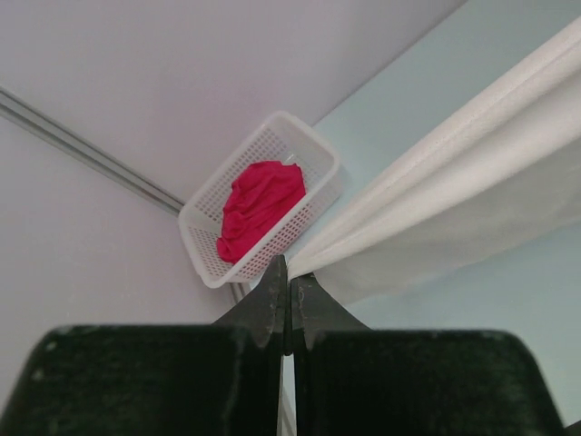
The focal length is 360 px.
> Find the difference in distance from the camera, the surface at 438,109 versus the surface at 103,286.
16.0 centimeters
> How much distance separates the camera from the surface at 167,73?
64.9 centimeters
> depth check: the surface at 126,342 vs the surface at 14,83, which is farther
the surface at 14,83
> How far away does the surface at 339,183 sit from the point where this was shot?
67.7 centimeters
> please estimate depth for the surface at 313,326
7.6 centimeters
